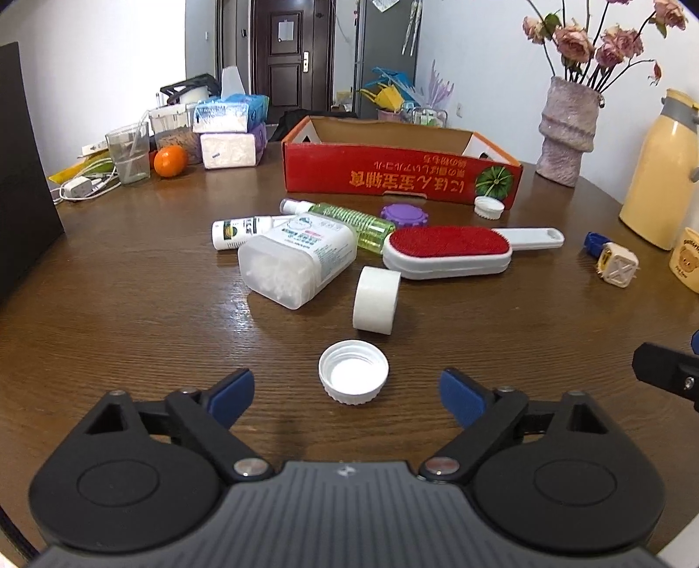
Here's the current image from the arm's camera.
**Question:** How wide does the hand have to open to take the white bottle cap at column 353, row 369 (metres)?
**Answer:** 0.041 m.

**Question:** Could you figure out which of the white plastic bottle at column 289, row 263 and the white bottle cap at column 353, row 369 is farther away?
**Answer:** The white plastic bottle.

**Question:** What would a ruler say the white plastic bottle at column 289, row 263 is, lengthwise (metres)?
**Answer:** 0.089 m.

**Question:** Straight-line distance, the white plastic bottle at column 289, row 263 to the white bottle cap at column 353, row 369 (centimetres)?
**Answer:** 8.8 cm.

